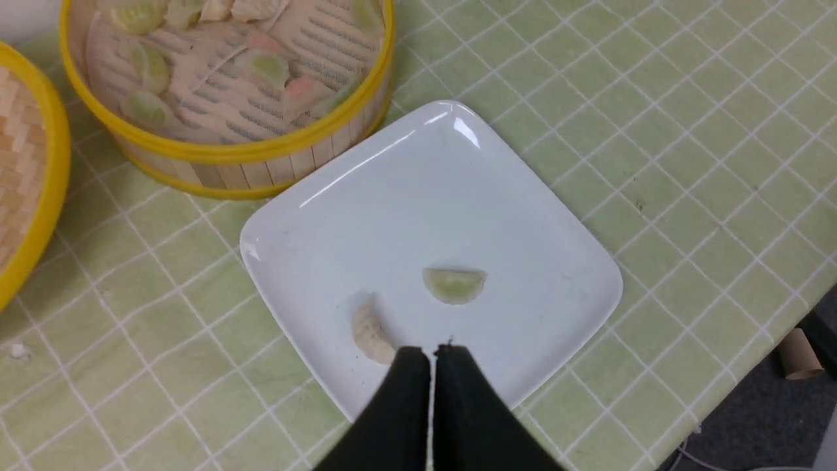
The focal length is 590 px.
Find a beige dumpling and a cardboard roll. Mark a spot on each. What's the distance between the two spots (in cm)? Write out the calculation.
Beige dumpling: at (371, 330), depth ~ 41.9 cm
Cardboard roll: at (798, 353), depth ~ 113.7 cm
Offset across the image ~ 77.4 cm
Depth offset = 113.7 - 41.9 = 71.8 cm
Distance = sqrt(offset across the image**2 + depth offset**2) = sqrt(77.4**2 + 71.8**2) = 105.6 cm
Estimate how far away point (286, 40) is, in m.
0.501
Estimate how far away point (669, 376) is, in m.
0.452
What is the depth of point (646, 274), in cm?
48.2
